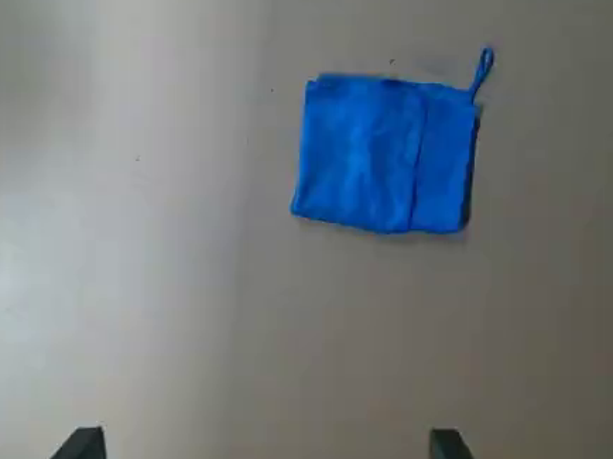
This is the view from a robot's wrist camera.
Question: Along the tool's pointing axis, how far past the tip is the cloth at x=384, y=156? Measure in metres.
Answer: ~0.410 m

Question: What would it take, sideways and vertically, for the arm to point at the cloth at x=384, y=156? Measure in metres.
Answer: right: 0.091 m, up: 0.095 m

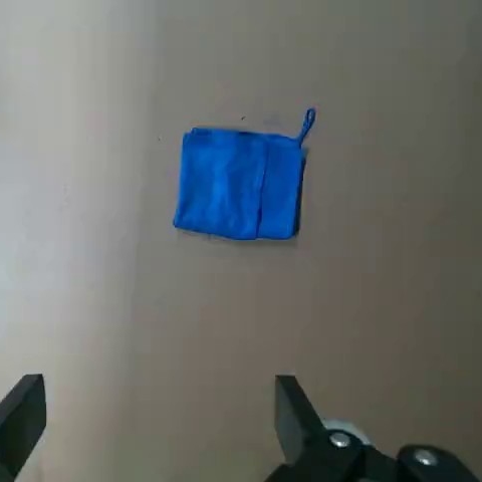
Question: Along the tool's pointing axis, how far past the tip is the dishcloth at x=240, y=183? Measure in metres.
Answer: ~0.413 m

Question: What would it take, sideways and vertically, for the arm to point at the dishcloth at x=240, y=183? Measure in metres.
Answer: right: 0.087 m, up: 0.092 m

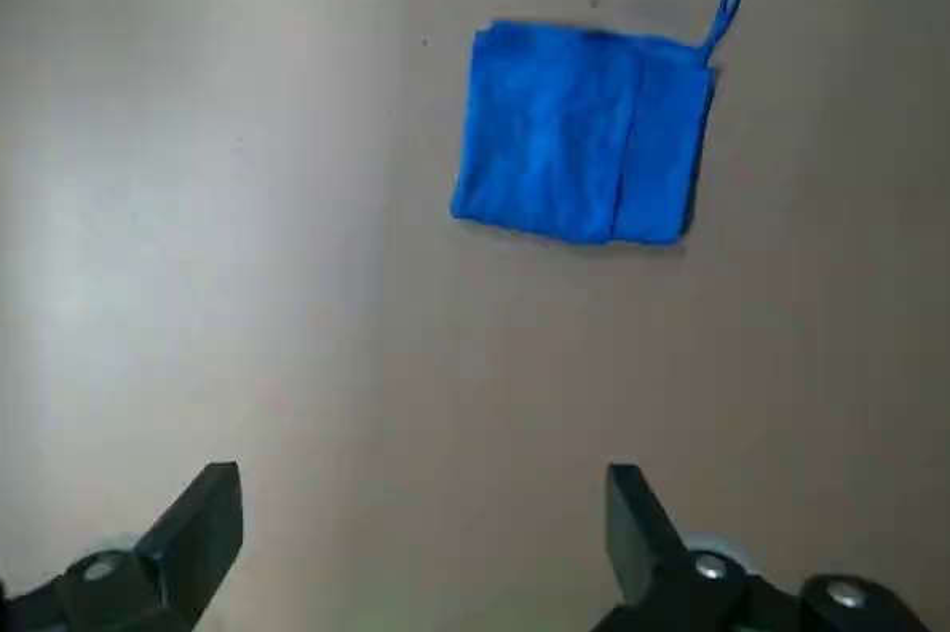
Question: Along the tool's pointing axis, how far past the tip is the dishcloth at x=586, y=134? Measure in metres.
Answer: ~0.309 m

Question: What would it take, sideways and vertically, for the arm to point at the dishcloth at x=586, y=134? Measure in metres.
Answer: right: 0.098 m, up: 0.106 m

